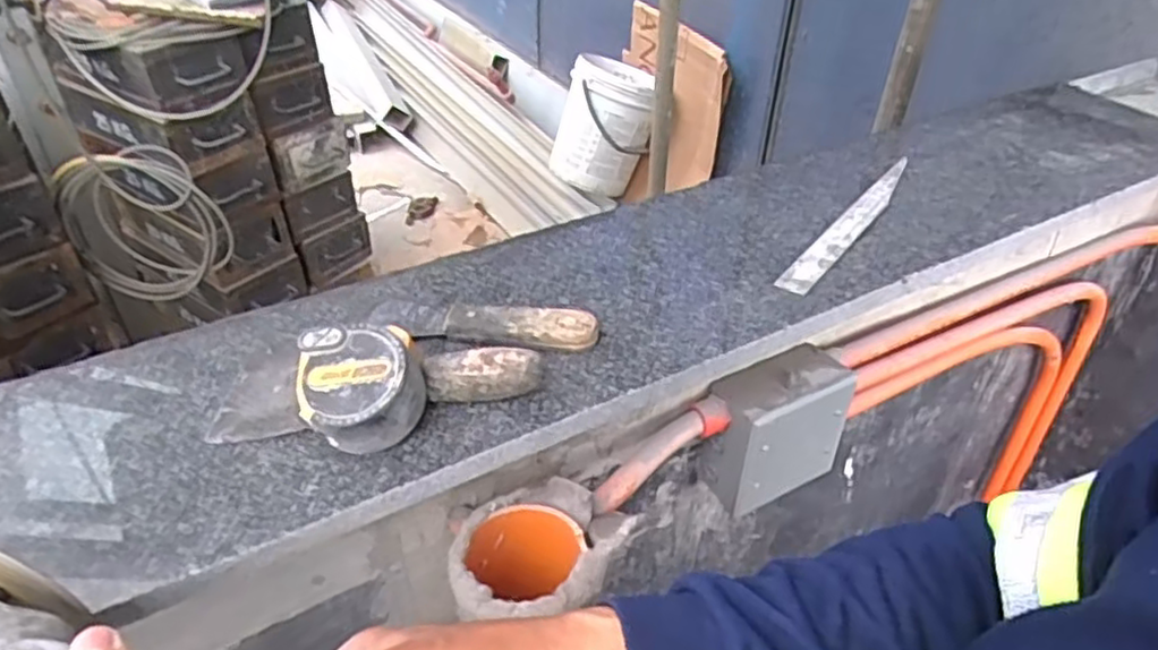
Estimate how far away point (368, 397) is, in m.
0.432
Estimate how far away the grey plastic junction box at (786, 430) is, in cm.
65.8
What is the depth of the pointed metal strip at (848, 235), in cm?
67.4
